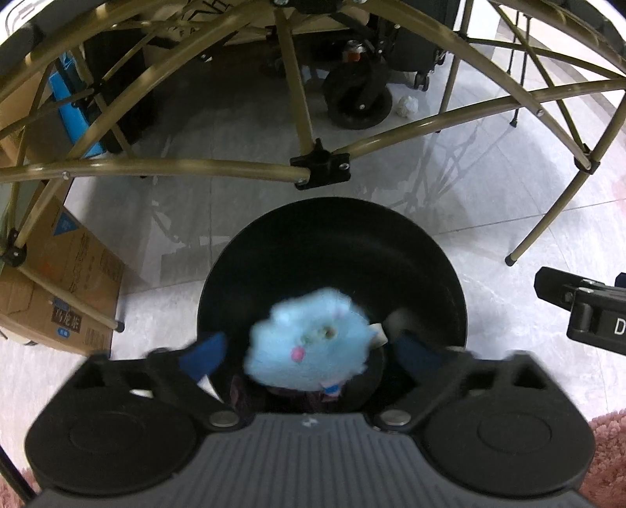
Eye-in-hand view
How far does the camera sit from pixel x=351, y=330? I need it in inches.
approx. 5 in
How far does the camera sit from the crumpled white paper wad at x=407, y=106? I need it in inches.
approx. 28 in
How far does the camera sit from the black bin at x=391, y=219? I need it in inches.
approx. 10 in
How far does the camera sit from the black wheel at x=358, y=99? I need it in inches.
approx. 24 in
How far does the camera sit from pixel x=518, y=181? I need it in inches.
approx. 25 in
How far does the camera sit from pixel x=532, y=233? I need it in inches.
approx. 17 in
